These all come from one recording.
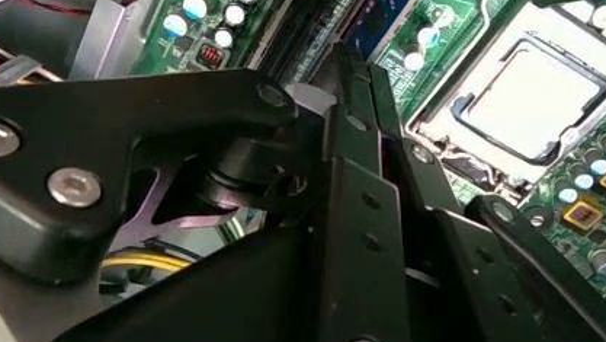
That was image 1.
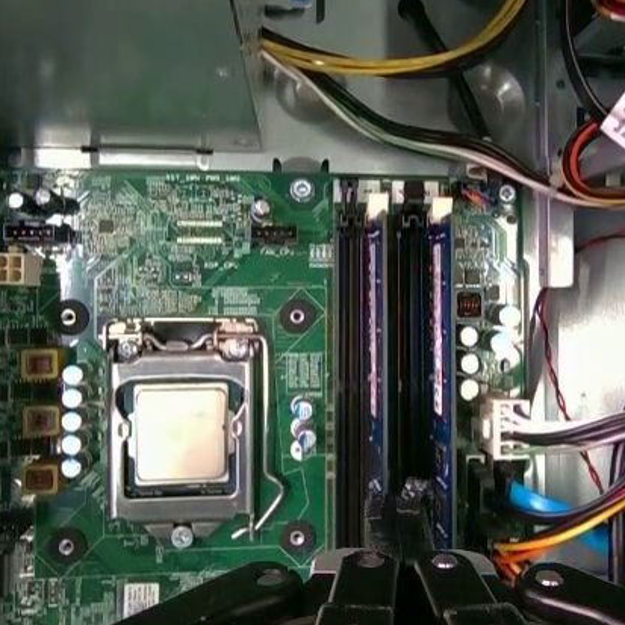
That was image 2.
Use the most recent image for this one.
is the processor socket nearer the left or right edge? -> left
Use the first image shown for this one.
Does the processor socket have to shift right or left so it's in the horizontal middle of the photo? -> left
